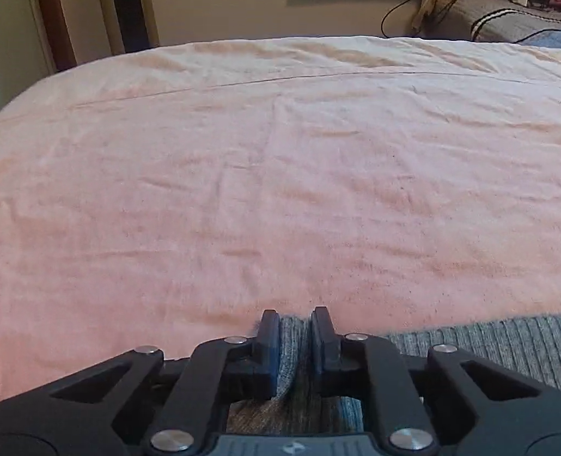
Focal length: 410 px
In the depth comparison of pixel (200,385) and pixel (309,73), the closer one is pixel (200,385).
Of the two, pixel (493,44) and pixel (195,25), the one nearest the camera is pixel (493,44).
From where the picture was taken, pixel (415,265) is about 180 mm away.
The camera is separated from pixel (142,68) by 433 mm.
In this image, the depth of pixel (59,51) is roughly 1052 mm.
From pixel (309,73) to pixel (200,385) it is 342 mm.
